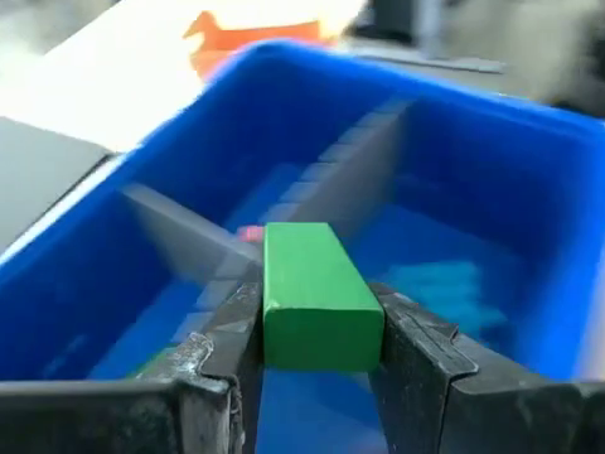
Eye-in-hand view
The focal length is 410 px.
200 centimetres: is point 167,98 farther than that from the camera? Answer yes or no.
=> No.
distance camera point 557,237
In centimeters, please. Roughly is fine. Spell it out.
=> Forty-five centimetres.
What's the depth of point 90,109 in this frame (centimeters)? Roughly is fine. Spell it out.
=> Eighty-one centimetres.
